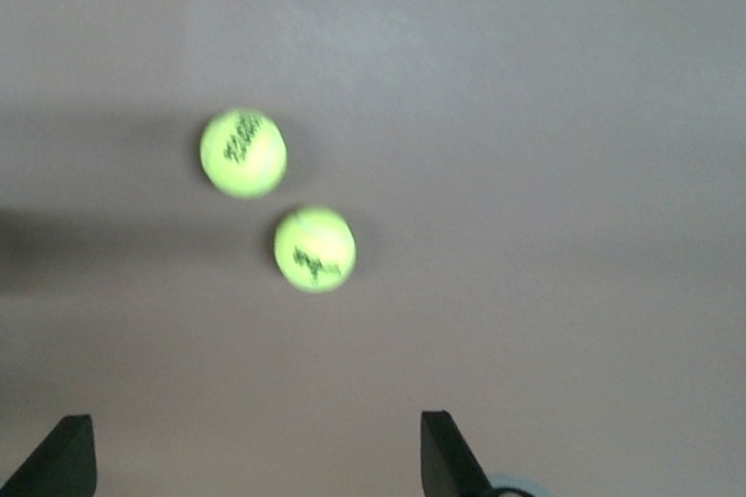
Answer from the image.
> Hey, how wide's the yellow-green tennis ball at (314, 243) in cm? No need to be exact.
7
